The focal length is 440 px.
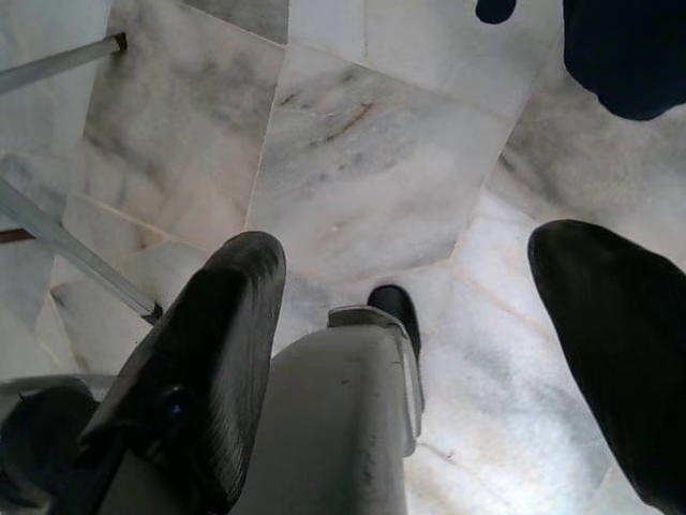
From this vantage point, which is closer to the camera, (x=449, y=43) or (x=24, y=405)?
(x=24, y=405)

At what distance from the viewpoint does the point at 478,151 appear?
60.0cm

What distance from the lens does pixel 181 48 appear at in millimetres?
684

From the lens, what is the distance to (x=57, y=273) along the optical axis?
0.722 meters

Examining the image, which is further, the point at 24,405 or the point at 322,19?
the point at 322,19

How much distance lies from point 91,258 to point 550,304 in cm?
59.8

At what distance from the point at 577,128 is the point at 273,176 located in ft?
1.397

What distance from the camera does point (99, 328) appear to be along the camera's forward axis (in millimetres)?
706

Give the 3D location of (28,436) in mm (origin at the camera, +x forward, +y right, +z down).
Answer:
(308, -223, 129)

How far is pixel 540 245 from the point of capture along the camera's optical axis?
0.095 metres

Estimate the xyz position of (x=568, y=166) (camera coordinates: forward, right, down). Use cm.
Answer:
(58.1, 30.1, -11.6)

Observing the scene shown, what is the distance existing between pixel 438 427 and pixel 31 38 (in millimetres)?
916

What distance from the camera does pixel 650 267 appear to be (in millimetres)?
69

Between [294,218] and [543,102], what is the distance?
0.380 m

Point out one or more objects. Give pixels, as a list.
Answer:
- dark garment (628, 55)

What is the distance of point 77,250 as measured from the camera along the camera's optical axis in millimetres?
541

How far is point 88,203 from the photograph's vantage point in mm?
710
